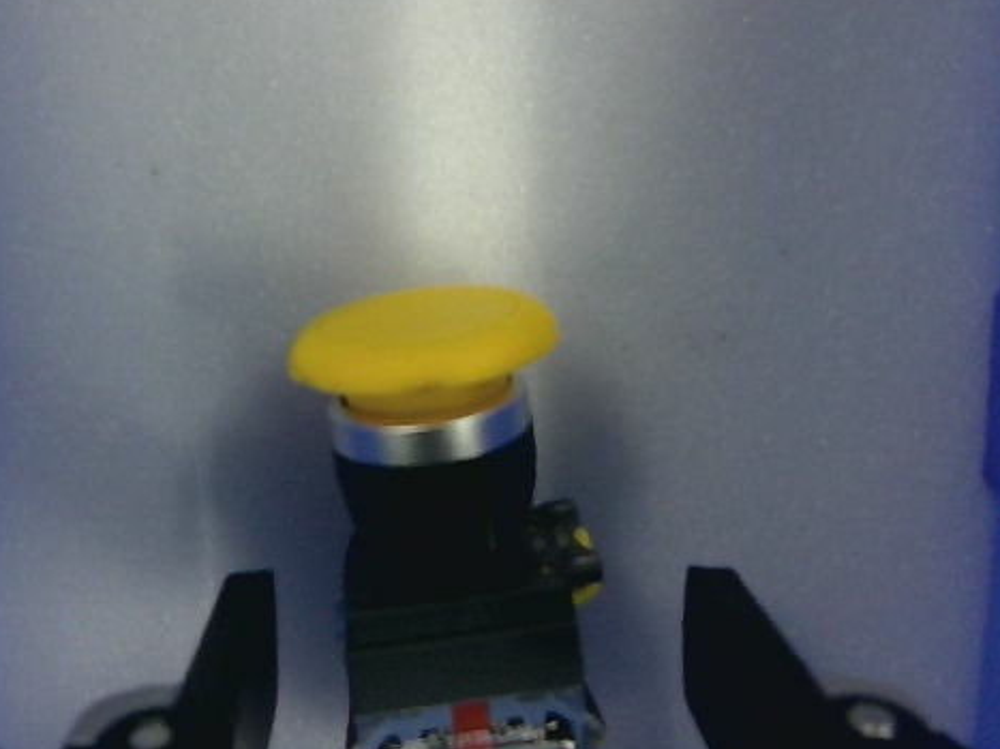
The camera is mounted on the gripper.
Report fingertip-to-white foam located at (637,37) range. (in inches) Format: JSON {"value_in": 3.8}
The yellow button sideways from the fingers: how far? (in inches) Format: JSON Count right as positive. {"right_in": -0.4}
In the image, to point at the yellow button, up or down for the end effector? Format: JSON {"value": "up"}
